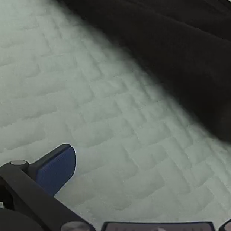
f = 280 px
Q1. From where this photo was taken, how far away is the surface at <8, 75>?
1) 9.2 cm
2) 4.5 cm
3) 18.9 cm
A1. 3) 18.9 cm

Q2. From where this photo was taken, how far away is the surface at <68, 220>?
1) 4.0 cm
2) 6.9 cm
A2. 2) 6.9 cm

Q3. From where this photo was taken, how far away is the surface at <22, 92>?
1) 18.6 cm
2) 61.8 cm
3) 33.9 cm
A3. 1) 18.6 cm

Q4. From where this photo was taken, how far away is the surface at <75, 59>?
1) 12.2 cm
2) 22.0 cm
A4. 2) 22.0 cm

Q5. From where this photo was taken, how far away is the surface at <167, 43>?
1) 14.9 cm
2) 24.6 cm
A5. 2) 24.6 cm

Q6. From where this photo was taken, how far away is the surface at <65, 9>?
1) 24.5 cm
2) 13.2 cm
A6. 1) 24.5 cm

